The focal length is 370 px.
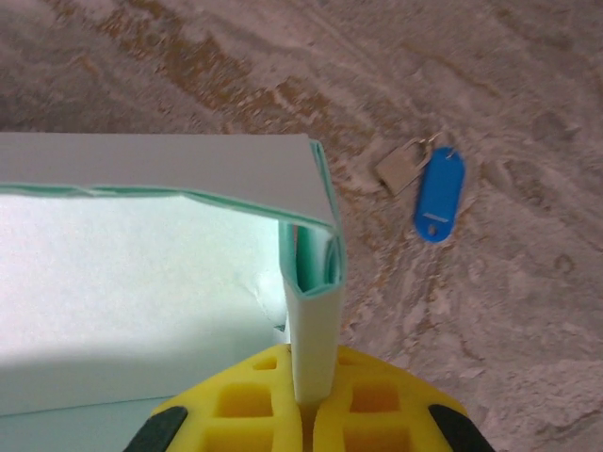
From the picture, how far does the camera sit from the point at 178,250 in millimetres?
115

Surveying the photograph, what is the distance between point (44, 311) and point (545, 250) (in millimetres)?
238

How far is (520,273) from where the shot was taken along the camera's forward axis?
200 millimetres

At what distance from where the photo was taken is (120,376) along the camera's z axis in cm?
12.8

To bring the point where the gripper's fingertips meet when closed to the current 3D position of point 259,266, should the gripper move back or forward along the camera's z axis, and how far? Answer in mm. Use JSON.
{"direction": "forward", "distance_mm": 28}

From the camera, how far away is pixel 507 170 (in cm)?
20.2

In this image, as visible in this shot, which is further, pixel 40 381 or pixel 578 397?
pixel 578 397

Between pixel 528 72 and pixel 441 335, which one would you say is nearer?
pixel 441 335

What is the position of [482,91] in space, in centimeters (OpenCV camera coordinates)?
(9.8, -7.4, 20.0)

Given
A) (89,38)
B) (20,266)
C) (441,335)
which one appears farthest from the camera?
(441,335)

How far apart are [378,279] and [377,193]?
1.61 inches

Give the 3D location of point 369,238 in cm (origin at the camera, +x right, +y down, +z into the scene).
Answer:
(3.2, 0.6, 17.4)

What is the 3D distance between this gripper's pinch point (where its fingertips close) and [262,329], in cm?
4.0

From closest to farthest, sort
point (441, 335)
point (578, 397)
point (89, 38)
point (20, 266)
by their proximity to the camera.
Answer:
1. point (20, 266)
2. point (89, 38)
3. point (441, 335)
4. point (578, 397)

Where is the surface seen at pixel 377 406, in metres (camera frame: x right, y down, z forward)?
(0.015, 0.035, 0.072)

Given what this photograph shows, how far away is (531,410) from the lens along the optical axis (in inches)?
7.77

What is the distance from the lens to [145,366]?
0.13 m

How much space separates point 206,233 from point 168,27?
0.10m

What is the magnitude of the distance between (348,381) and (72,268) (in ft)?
0.30

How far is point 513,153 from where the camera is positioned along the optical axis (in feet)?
0.67

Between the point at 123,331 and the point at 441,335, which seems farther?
the point at 441,335

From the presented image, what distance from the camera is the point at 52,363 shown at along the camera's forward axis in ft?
0.40

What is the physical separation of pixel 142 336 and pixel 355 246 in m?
0.10

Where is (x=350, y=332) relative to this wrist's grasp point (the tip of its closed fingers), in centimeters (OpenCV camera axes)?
(2.1, 1.4, 7.6)

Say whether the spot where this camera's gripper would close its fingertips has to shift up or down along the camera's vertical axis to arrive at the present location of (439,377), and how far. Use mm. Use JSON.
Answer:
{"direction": "down", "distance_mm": 40}

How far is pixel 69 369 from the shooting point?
0.406 feet

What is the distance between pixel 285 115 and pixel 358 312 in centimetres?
9.6
